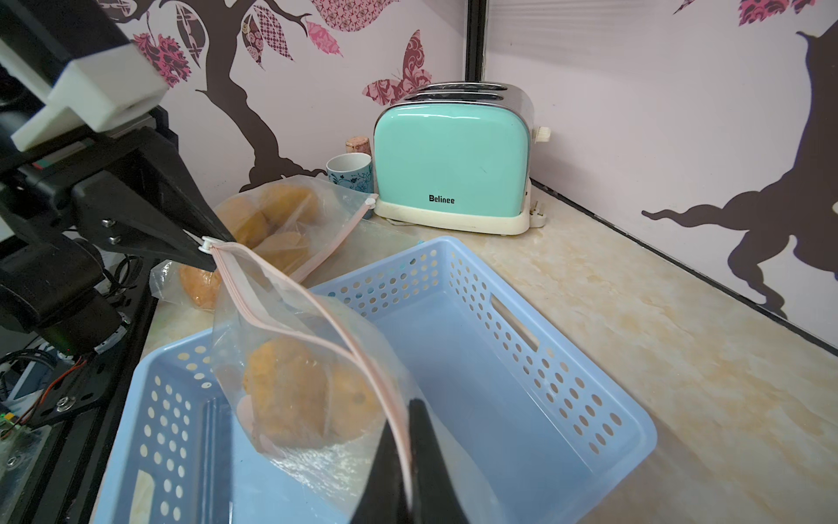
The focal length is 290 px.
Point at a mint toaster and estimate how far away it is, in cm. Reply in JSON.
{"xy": [455, 137], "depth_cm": 42.3}
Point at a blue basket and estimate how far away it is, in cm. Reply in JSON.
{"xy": [554, 432], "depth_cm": 26.5}
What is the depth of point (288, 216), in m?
0.420
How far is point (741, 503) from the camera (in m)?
0.221
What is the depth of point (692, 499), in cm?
22.5
